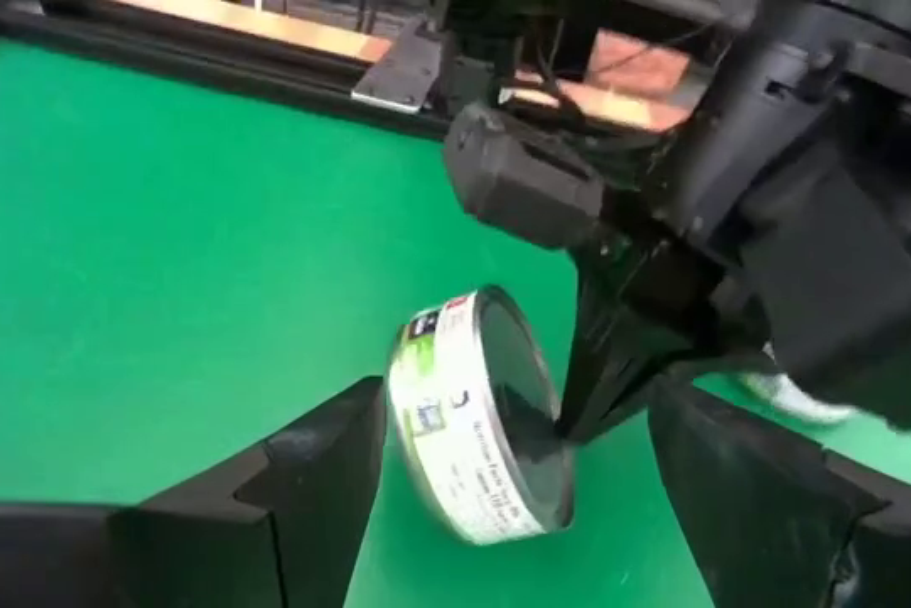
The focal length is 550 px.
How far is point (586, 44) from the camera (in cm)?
44.4
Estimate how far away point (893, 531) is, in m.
0.054
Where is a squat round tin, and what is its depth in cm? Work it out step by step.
Position in the image: (476, 419)
Edge pixels: (444, 305), (514, 540)
Span in the image = √((514 - 444)² + (540 - 305)²) = 245 px
Real span ≈ 7.3 cm
Distance = focal length · real span / span in the image = 550 · 7.3 / 245 = 16.4 cm
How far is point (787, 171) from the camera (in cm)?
13.9
